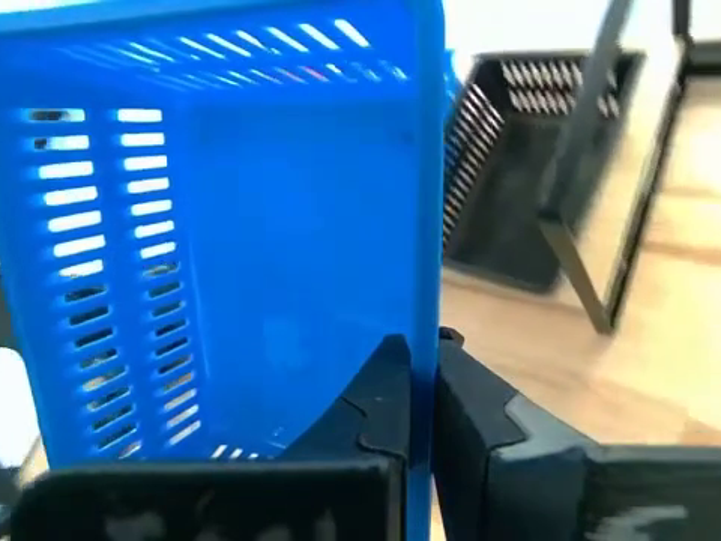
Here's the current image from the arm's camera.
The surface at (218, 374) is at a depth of 18.7cm.
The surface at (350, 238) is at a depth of 16.0cm.
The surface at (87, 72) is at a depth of 13.7cm.
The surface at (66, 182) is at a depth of 14.4cm.
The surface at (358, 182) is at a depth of 15.5cm.
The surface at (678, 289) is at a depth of 30.6cm.
